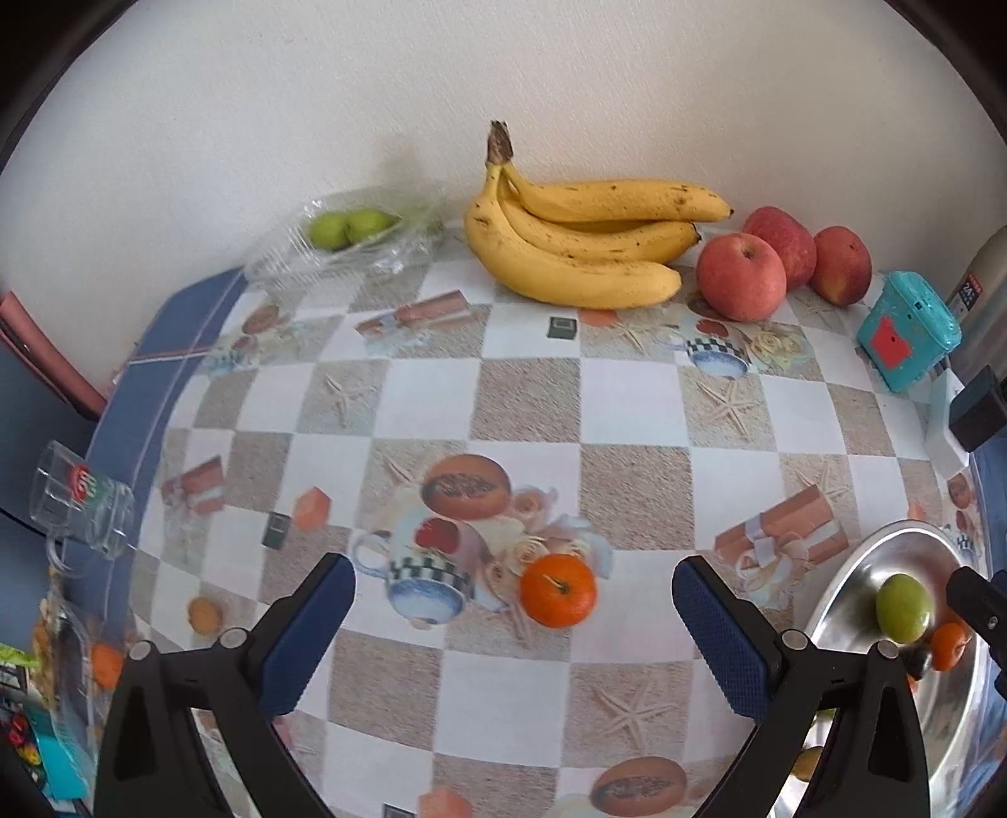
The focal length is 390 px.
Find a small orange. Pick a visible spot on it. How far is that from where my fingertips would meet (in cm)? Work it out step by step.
Where the fingertips would meet: at (509, 542), depth ≈ 13.1 cm
Small orange: at (557, 583), depth ≈ 16.6 cm
Forward = object depth - fingertip depth = 16.6 - 13.1 = 3.5 cm
Right of the fingertips ≈ 2.2 cm
Down from the fingertips ≈ 2.9 cm
Total distance = sqrt(forward^2 + right^2 + down^2) = sqrt(3.5^2 + 2.2^2 + 2.9^2) = 5.0 cm
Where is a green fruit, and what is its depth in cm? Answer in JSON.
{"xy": [326, 231], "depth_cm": 33.1}
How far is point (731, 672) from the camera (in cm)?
6.7
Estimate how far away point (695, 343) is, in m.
0.25
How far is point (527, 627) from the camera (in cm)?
18.5
